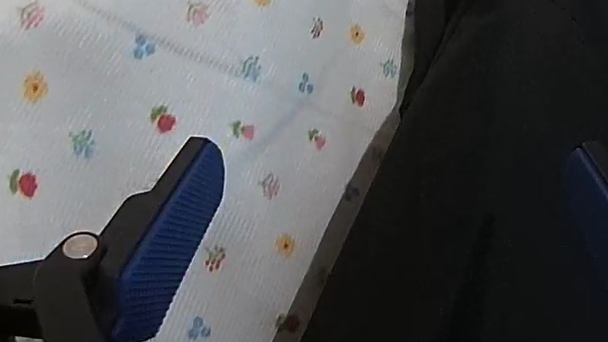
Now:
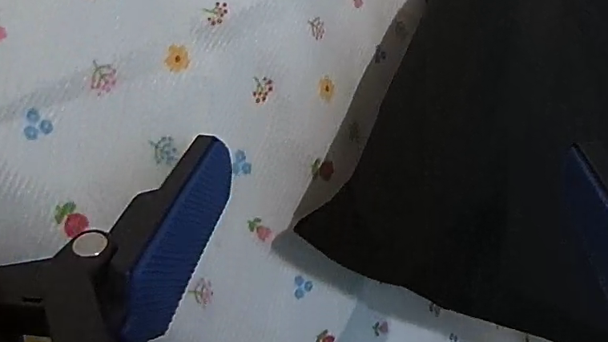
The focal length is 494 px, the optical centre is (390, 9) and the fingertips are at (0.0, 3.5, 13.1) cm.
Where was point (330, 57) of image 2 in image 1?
[287, 212]
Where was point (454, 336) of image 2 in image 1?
out of view
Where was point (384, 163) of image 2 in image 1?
[354, 291]
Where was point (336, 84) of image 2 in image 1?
[296, 239]
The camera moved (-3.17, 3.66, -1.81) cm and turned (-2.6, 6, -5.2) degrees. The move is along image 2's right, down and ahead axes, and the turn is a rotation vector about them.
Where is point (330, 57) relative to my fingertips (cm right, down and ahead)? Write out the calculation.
Match in image 1: (287, 212)
Lens distortion: too large to triangulate
Depth ≈ 15.5 cm
Right of the camera = (x - centre x) * depth / focal length = (330 - 390) * 15.5 / 494 = -1.9 cm
Down from the camera = (y - centre y) * depth / focal length = (57 - 9) * 15.5 / 494 = 1.5 cm
From the fingertips = (right, down, depth) - fingertips = (-1.9, 1.5, 15.5) - (0.0, 3.5, 13.1) = (-1.9, -2.0, 2.4) cm
If I closed now, would that point be between the fingertips? no
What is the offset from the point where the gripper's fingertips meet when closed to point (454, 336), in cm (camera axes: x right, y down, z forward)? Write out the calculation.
Match in image 1: out of view, so can't triangulate
Depth ≈ 16.1 cm
Right of the camera ≈ 2.5 cm
Down from the camera ≈ 12.8 cm
From the fingertips = (right, down, depth) - fingertips = (2.5, 12.8, 16.1) - (0.0, 3.5, 13.1) = (2.5, 9.3, 3.0) cm
If I closed now, would that point be between the fingertips? no
